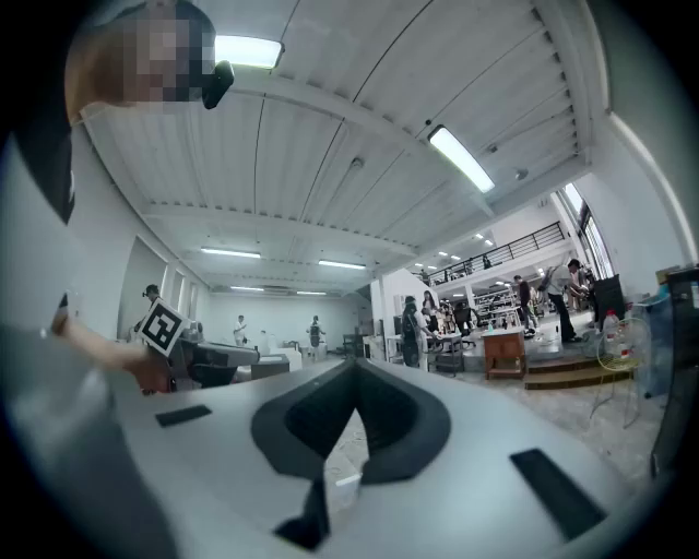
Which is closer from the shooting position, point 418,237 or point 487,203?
point 487,203

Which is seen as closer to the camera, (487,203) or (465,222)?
(487,203)

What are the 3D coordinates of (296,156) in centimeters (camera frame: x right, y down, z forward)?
(-65.0, -130.3, 150.5)

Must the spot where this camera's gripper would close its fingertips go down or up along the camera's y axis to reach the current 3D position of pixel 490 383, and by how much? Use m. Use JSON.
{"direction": "down", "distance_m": 1.600}

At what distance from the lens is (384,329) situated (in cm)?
467.9

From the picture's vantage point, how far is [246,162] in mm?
1431

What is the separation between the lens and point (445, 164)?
1594 millimetres

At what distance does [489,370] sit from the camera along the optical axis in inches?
79.95

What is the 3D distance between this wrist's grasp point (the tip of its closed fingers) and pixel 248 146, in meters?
2.13

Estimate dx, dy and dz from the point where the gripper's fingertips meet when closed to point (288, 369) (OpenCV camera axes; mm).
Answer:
(-833, 1123, 1700)

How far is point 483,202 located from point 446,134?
5.275ft

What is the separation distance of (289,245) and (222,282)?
11.077 ft

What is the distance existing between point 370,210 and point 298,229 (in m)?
1.23

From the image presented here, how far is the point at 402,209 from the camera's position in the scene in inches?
99.44

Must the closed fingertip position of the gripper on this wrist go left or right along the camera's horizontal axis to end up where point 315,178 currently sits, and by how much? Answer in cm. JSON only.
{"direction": "left", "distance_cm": 50.2}

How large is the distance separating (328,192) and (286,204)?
0.66 m

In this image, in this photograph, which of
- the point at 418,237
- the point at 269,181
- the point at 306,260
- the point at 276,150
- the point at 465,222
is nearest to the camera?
the point at 276,150

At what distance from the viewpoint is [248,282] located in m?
4.92

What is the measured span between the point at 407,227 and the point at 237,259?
416.1 centimetres

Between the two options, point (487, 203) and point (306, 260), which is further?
point (306, 260)

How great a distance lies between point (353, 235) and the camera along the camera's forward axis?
3.13 m

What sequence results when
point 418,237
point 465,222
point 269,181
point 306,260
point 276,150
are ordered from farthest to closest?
point 306,260
point 418,237
point 465,222
point 269,181
point 276,150

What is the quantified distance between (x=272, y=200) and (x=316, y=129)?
1210 millimetres

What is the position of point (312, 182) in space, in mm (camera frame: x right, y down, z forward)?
(-549, -1184, 1892)

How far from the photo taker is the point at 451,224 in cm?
298.3

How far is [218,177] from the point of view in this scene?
1509 mm

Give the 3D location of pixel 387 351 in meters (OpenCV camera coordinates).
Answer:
(0.894, 2.166, 4.428)
